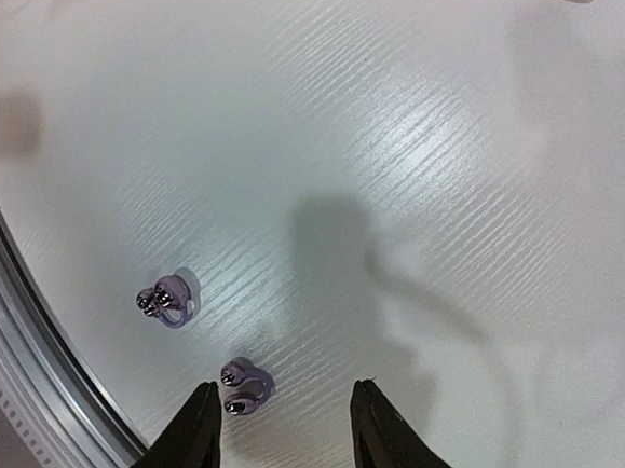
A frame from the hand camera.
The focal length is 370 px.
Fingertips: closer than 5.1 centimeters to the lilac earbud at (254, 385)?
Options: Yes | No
No
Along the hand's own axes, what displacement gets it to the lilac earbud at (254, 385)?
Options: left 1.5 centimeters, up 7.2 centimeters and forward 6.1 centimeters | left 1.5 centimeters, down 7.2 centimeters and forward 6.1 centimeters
left 1.5 centimeters, down 7.2 centimeters and forward 6.1 centimeters
